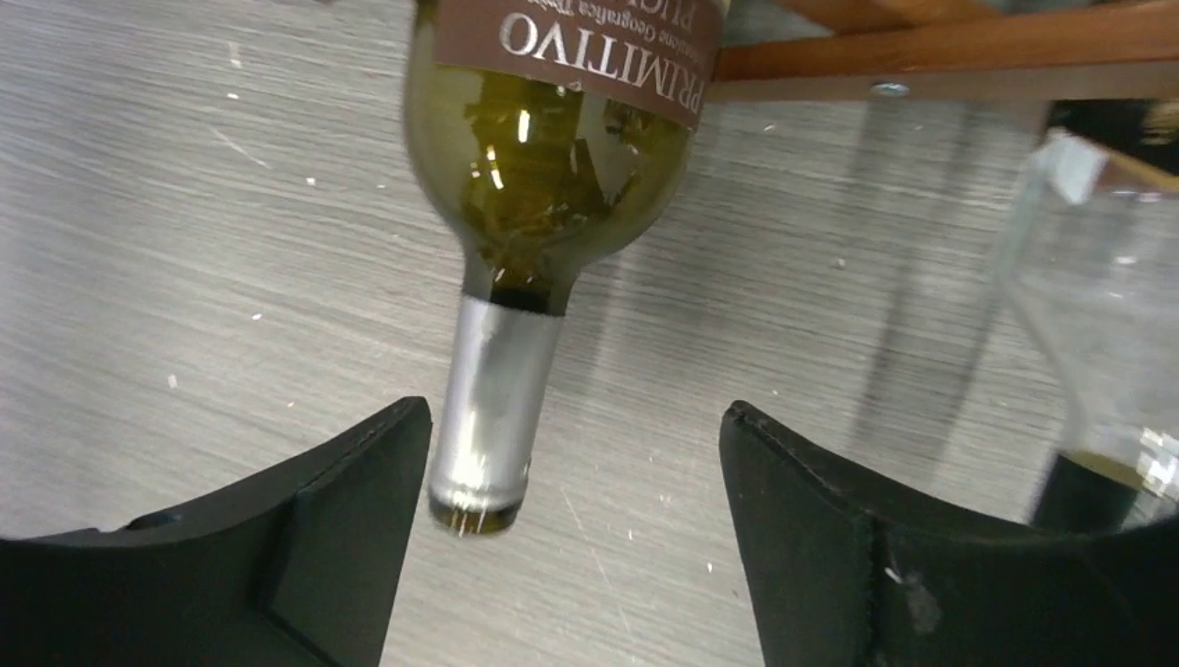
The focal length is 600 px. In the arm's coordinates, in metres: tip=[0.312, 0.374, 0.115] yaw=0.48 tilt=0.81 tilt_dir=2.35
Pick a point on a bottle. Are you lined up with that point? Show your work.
Bottle: at (554, 84)
Going straight down, the gripper lands at: (644, 362)
Gap right in the picture ≈ 0.003 m
Gap up in the picture ≈ 0.073 m
Picture right, in the arm's axes = (cos(yaw), sin(yaw)) = (cos(0.48), sin(0.48)) = (0.887, 0.462)
Picture up, in the arm's axes = (-sin(yaw), cos(yaw)) = (-0.462, 0.887)
Move = gap right × picture right + gap up × picture up = 0.003 × (0.887, 0.462) + 0.073 × (-0.462, 0.887) = (-0.031, 0.066) m
Goal = tip + move = (0.312, 0.374) + (-0.031, 0.066) = (0.281, 0.440) m
Distance to move = √((-0.031)² + 0.066²) = 0.073 m
Lined up (within 0.02 m)? 0.073 ≥ 0.02, so no
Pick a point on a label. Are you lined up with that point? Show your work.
Label: at (624, 49)
Going straight down, the gripper lands at: (644, 362)
Gap right in the picture ≈ 0.017 m, ignoring height (the point only appears left of the landing spot because of the viewpoint)
Gap up in the picture ≈ 0.080 m
Picture right, in the arm's axes = (cos(yaw), sin(yaw)) = (cos(0.48), sin(0.48)) = (0.887, 0.462)
Picture up, in the arm's axes = (-sin(yaw), cos(yaw)) = (-0.462, 0.887)
Move = gap right × picture right + gap up × picture up = 0.017 × (0.887, 0.462) + 0.080 × (-0.462, 0.887) = (-0.022, 0.079) m
Goal = tip + move = (0.312, 0.374) + (-0.022, 0.079) = (0.290, 0.453) m
Distance to move = √((-0.022)² + 0.079²) = 0.082 m
Lined up (within 0.02 m)? 0.082 ≥ 0.02, so no
